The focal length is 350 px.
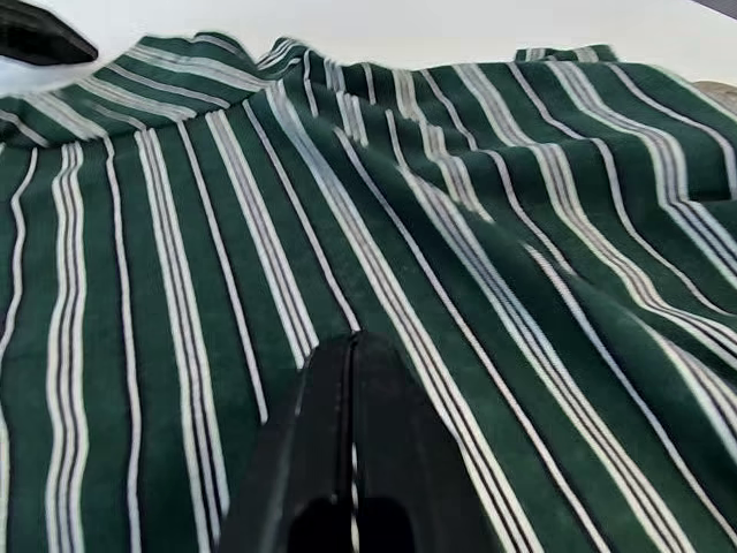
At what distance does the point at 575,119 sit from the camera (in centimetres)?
19.1

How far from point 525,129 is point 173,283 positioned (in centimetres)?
19.3

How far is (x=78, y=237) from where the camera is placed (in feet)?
0.500

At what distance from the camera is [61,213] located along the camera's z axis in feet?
0.522

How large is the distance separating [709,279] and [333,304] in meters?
0.154

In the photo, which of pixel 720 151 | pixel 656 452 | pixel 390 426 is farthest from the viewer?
pixel 720 151

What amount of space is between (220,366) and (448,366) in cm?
7.9

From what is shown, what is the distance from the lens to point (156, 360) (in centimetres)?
12.1

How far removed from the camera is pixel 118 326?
0.425ft

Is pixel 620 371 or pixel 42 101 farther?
pixel 42 101

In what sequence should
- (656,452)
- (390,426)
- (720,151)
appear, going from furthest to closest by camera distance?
(720,151), (656,452), (390,426)

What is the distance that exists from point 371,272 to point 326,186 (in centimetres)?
5.3

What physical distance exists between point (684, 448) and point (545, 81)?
0.660ft

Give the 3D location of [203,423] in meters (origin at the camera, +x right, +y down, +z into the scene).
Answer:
(-0.051, 0.039, 0.111)

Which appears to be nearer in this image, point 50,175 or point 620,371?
point 620,371

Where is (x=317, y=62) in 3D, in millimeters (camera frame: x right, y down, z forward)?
(-29, -141, 208)

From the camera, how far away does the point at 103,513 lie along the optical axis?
0.330ft

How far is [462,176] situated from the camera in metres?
0.166

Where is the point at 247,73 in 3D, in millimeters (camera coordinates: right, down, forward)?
(-71, -137, 211)

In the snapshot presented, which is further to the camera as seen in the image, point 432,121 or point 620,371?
point 432,121

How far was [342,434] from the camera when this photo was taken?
0.062 metres

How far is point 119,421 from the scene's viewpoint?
0.368ft

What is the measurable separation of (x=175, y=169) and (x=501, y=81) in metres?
0.191
